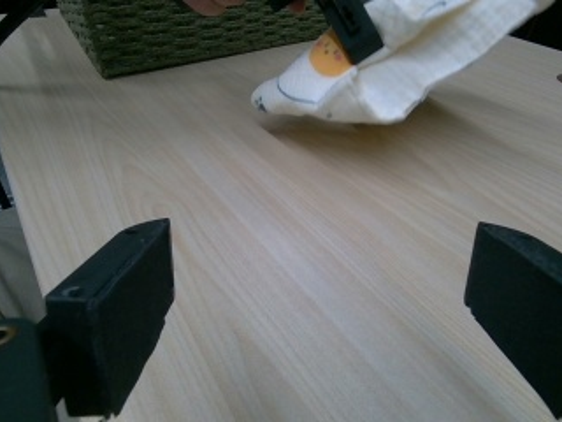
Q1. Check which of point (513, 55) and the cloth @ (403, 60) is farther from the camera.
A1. Point (513, 55) is more distant.

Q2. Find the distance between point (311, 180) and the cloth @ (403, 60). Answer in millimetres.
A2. They're about 98 millimetres apart.

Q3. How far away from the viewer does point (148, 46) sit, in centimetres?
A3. I'd estimate 36.9 centimetres.

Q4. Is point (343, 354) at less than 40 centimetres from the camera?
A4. Yes

